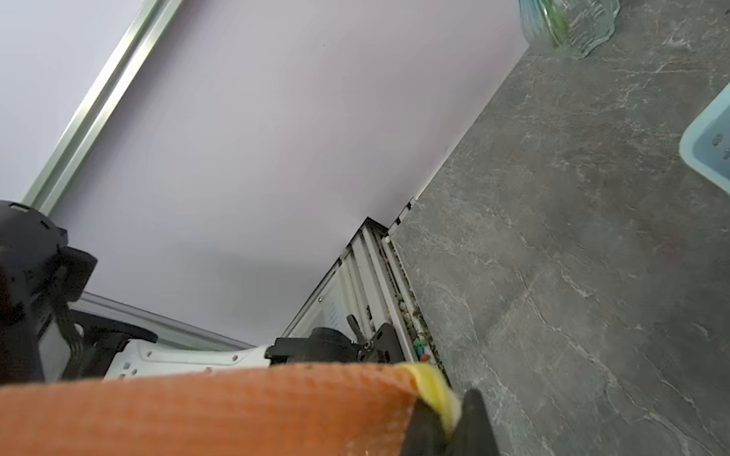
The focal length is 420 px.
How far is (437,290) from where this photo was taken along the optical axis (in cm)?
50.4

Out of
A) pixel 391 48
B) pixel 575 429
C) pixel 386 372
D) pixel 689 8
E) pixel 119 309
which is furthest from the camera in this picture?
pixel 119 309

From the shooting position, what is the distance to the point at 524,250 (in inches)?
16.29

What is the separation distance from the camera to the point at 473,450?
0.256ft

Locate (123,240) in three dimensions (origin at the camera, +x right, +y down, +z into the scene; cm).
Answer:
(-32.2, 1.0, 65.8)

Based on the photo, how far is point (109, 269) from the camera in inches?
26.59

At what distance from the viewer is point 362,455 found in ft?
0.313

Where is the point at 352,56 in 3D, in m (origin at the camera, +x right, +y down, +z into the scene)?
(-0.014, -0.221, 0.572)

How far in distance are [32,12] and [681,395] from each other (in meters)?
0.693

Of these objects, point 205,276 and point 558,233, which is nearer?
point 558,233

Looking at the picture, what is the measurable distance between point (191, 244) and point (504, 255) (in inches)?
18.22

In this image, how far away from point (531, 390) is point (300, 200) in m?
0.429

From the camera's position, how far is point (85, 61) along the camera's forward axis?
1.763 ft

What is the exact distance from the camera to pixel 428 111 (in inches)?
24.61

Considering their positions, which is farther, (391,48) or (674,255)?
(391,48)

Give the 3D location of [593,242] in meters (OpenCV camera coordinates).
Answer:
(0.204, 0.012, 0.350)

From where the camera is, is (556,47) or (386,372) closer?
(386,372)

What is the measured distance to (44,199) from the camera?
60.5cm

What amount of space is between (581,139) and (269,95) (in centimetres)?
40.2

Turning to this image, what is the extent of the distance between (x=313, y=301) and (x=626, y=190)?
0.547m

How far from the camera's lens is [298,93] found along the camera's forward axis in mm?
587

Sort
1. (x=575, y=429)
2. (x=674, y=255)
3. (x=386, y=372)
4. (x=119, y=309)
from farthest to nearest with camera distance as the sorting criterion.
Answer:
(x=119, y=309) → (x=575, y=429) → (x=674, y=255) → (x=386, y=372)

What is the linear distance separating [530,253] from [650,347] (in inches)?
5.57
